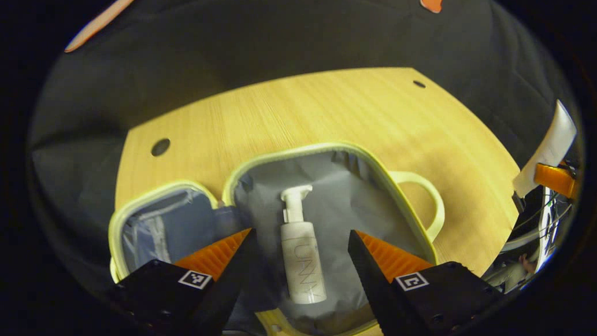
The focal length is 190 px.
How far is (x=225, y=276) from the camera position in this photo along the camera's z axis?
3.17 inches

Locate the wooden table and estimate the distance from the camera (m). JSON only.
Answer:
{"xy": [310, 110], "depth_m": 0.440}

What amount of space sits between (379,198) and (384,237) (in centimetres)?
6.8

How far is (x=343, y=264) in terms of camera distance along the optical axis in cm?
22.3

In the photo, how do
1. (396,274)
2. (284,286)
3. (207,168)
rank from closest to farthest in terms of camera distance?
1. (396,274)
2. (284,286)
3. (207,168)

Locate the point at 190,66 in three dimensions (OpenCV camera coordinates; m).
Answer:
(-0.261, -0.271, 0.321)

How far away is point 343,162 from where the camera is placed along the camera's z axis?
0.952ft

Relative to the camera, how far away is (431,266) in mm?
70

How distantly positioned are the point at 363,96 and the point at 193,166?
0.484m

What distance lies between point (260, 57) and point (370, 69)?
1.374ft

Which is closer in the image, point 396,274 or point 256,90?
point 396,274

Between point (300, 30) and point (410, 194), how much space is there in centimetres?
48.1

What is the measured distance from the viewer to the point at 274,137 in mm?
390

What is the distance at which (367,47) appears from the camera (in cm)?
45.0

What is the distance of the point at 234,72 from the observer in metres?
0.408

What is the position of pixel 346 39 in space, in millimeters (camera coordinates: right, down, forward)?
(137, -421, 400)

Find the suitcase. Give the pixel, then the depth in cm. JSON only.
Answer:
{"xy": [334, 151], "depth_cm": 28.4}

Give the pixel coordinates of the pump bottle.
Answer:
[300,261]

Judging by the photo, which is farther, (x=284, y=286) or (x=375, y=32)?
(x=375, y=32)

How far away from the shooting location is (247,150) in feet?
1.203
